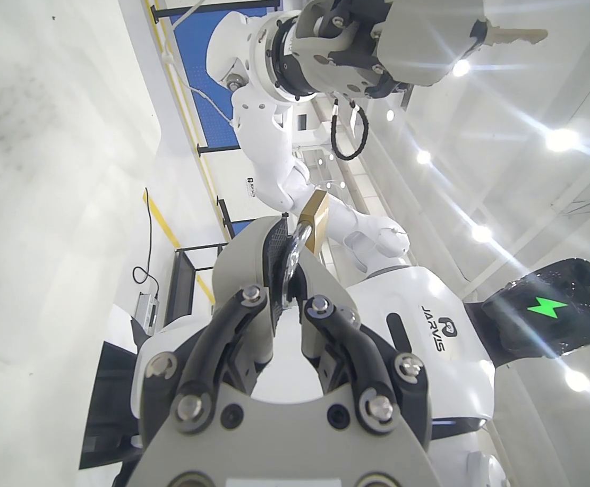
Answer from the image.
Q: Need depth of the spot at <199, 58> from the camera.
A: About 252 centimetres
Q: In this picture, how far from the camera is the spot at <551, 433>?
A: About 262 centimetres
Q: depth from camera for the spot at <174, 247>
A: About 224 centimetres
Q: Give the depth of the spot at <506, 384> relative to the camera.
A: About 315 centimetres
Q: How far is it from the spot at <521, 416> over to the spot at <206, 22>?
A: About 567 centimetres
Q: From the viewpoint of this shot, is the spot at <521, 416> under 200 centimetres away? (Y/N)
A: N
